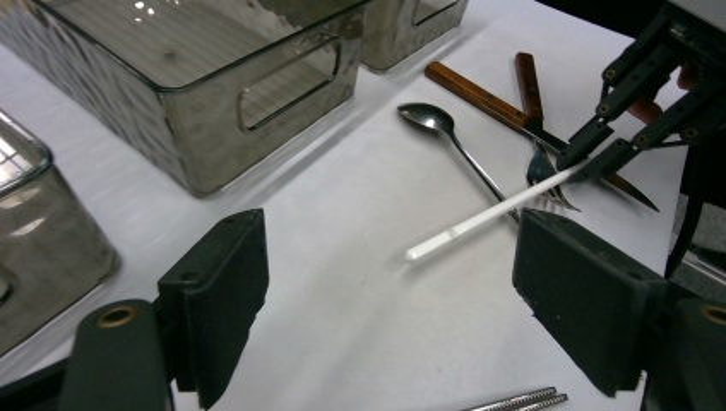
Depth comparison between the point at (362, 293) and the point at (447, 124): which is farther?
(A) the point at (362, 293)
(B) the point at (447, 124)
(B)

Need depth of the point at (28, 125) from the camera.
(A) 34.3 centimetres
(B) 77.1 centimetres
(C) 22.9 centimetres
(D) 51.4 centimetres
(C)

I want to know how far the point at (661, 254) is from the camera.
(A) 24.1 centimetres
(B) 90.3 centimetres
(C) 46.7 centimetres
(A)

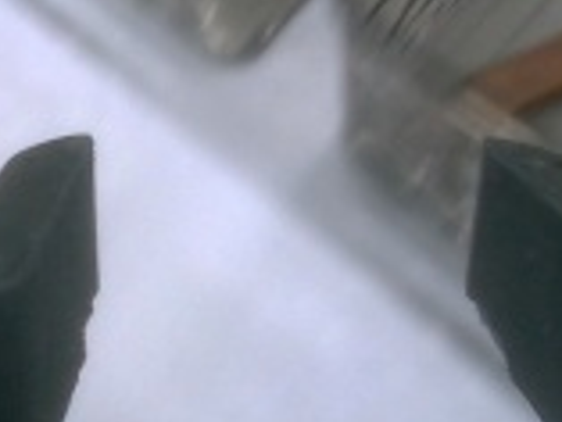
Need depth of the point at (255, 80) from the camera.
(A) 22.5 centimetres
(B) 41.2 centimetres
(A)

I want to know how far the point at (452, 248) is from the camera.
(A) 20.8 centimetres
(B) 13.7 centimetres
(A)

